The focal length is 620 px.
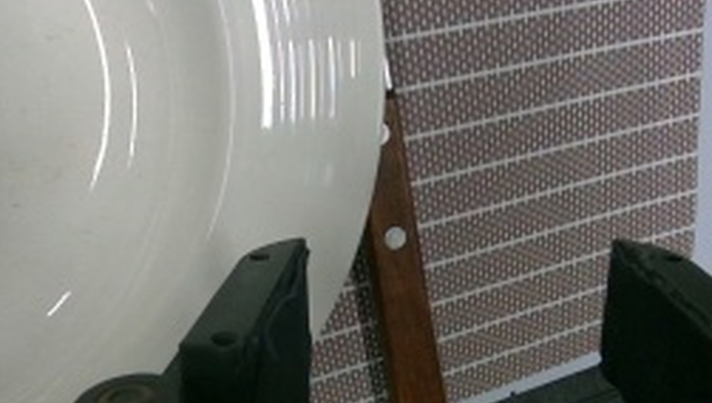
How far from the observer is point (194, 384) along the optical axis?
2.64 inches

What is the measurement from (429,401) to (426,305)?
0.102ft

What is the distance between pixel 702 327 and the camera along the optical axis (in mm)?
74

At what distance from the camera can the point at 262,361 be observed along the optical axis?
2.77 inches

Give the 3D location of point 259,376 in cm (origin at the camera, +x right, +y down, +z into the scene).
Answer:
(-1.1, 2.0, 6.9)

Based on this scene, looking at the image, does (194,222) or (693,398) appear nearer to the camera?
(693,398)

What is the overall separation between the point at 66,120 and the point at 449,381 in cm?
12.9

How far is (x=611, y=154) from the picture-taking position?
7.19 inches

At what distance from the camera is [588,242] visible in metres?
0.190

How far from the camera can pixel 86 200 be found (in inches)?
5.37

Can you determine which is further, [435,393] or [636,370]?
[435,393]

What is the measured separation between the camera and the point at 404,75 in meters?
0.159

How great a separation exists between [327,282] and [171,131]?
0.044m

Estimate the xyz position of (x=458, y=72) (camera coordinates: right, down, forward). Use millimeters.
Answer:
(27, -34, 163)

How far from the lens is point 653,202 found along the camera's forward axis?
0.630 feet

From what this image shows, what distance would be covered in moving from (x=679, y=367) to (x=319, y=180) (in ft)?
0.245

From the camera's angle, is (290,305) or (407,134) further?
(407,134)

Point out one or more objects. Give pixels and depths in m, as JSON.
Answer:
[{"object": "round white ceramic plate", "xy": [63, 166], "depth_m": 0.135}, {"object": "striped brown-and-white woven placemat", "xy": [543, 80], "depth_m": 0.170}]
